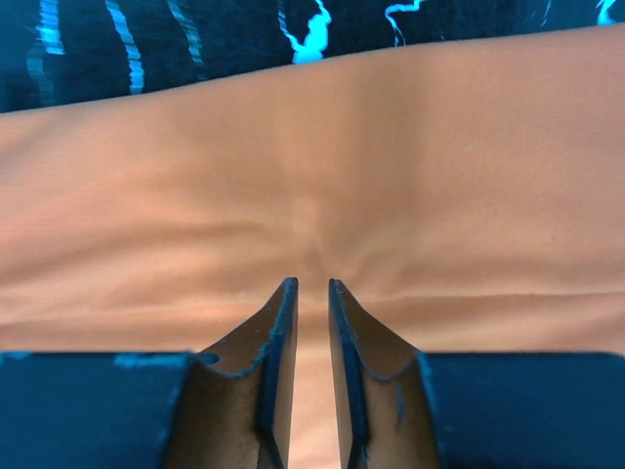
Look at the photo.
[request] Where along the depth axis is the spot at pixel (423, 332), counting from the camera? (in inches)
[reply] Approximately 7 in.
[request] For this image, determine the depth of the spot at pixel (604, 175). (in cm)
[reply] Approximately 14 cm.
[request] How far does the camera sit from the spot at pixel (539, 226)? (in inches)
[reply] Approximately 6 in.
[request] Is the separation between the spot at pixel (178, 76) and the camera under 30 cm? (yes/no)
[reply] Yes.
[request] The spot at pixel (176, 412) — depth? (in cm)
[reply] Approximately 3 cm.
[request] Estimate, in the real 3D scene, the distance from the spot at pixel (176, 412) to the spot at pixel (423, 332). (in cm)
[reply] Approximately 16 cm.
